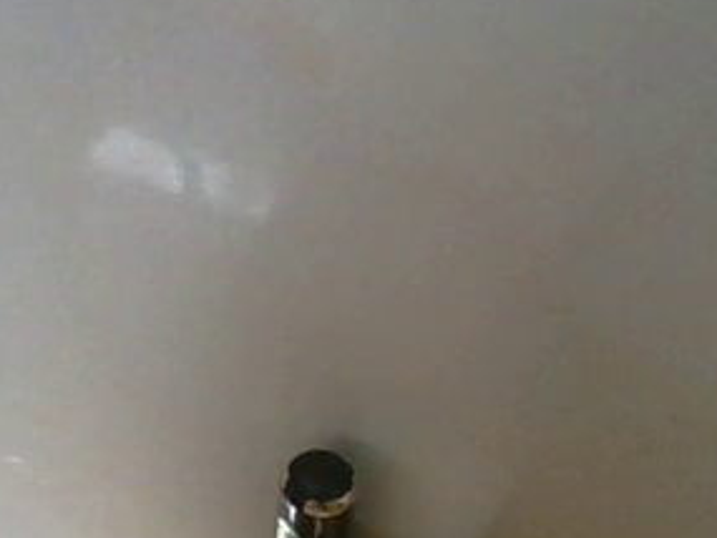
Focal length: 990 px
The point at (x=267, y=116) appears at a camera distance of 6.5 cm.
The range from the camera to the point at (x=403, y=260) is 6.8 cm.
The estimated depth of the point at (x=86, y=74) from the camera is 6.8 cm.
